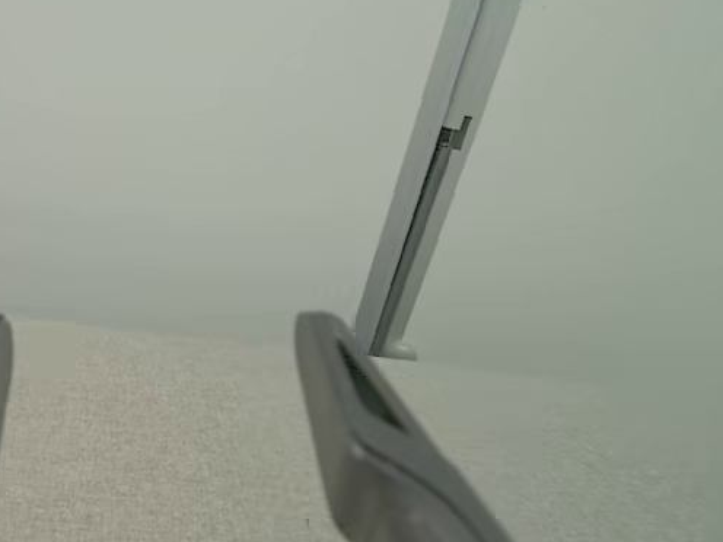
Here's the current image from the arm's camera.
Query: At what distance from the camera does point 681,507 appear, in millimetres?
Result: 439 millimetres, roughly.
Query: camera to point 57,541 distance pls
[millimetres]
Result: 272 millimetres, roughly.
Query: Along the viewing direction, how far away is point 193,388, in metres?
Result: It's about 0.409 metres away.
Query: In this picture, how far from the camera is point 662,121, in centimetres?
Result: About 83.5 centimetres.
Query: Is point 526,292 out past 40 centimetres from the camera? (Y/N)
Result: Y
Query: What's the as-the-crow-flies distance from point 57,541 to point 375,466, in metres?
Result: I'd say 0.242 metres.
